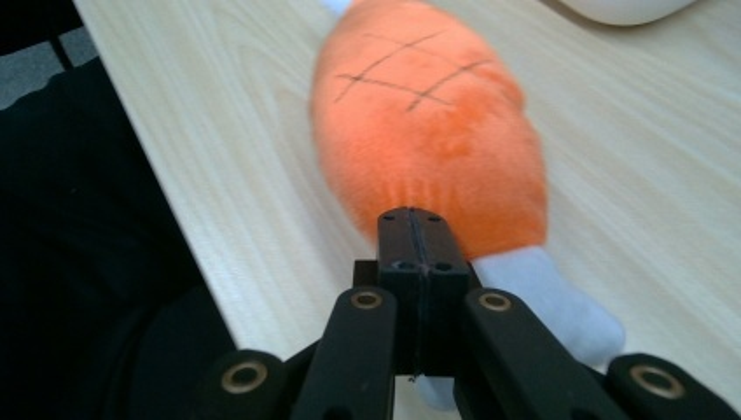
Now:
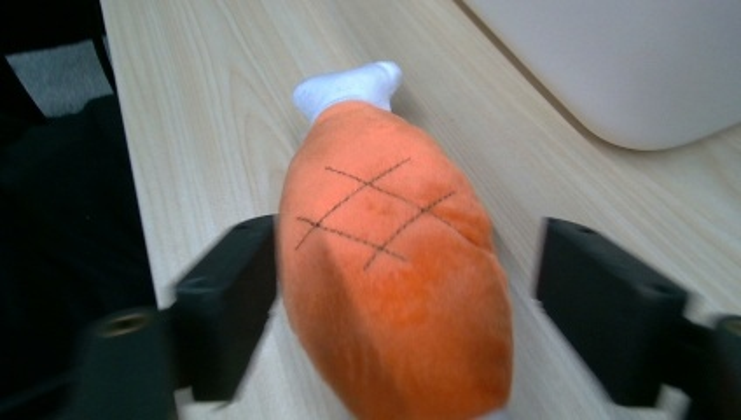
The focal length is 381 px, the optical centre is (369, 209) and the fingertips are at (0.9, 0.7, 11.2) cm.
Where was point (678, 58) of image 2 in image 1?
out of view
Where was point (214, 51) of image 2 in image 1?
out of view
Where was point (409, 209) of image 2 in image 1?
[450, 66]
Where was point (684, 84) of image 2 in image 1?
out of view
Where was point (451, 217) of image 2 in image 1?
[491, 78]
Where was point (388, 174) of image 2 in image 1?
[427, 39]
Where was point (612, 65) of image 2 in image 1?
out of view
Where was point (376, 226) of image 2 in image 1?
[418, 77]
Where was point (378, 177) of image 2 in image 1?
[417, 41]
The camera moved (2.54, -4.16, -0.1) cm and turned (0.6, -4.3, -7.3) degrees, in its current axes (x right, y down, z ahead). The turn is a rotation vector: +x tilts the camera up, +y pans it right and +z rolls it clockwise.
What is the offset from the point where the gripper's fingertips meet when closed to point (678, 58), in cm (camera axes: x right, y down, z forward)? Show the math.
Match in image 1: out of view, so can't triangulate
Estimated depth ≈ 13.7 cm
Right of the camera = (x - centre x) * depth / focal length = (678 - 369) * 13.7 / 381 = 11.1 cm
Down from the camera = (y - centre y) * depth / focal length = (58 - 209) * 13.7 / 381 = -5.4 cm
From the fingertips = (right, down, depth) - fingertips = (11.1, -5.4, 13.7) - (0.9, 0.7, 11.2) = (10.2, -6.1, 2.5) cm
If I closed now, would that point be between the fingertips? no
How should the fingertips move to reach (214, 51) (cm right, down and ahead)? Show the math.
Match in image 1: out of view, so can't triangulate
Estimated depth ≈ 24.4 cm
Right of the camera ≈ -10.1 cm
Down from the camera ≈ -10.2 cm
From the fingertips = (right, down, depth) - fingertips = (-10.1, -10.2, 24.4) - (0.9, 0.7, 11.2) = (-11.0, -10.9, 13.2) cm
If I closed now, would that point be between the fingertips? no
